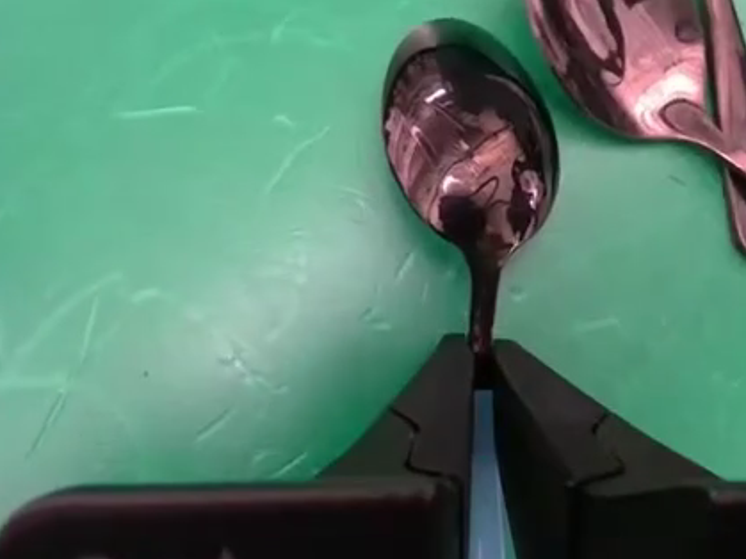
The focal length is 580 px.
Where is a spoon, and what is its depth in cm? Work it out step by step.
Location: (467, 123)
Opposite edges: (417, 211), (556, 149)
Apparent size = sqrt((556 - 417)^2 + (211 - 149)^2) = 152 px
True size: about 2.5 cm
Distance from the camera = focal length * true size / apparent size = 580 * 2.5 / 152 = 9.5 cm
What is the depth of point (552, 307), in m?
0.103
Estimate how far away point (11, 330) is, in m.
0.092
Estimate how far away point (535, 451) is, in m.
0.072
